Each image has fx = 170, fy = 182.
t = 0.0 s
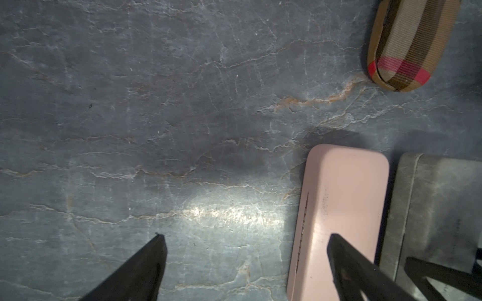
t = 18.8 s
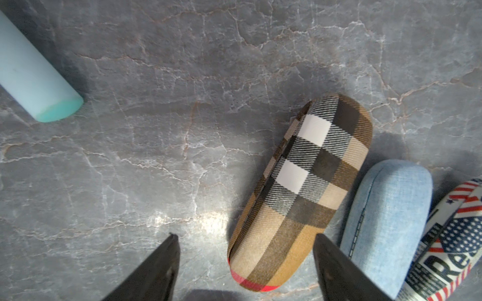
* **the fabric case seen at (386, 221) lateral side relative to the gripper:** Right.
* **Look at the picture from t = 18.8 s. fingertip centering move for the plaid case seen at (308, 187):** 44 mm right / 14 mm up.
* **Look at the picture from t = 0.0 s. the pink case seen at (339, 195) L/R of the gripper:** Right.
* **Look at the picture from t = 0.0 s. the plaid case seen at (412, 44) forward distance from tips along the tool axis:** 97 mm.
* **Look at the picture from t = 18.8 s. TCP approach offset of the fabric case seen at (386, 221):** 33 mm.
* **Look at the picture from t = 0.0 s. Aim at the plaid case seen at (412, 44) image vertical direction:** Up.
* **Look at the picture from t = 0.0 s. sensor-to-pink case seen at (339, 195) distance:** 144 mm.
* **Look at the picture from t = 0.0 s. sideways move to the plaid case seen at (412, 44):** 139 mm right.
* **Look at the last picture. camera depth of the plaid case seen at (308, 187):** 114 mm.
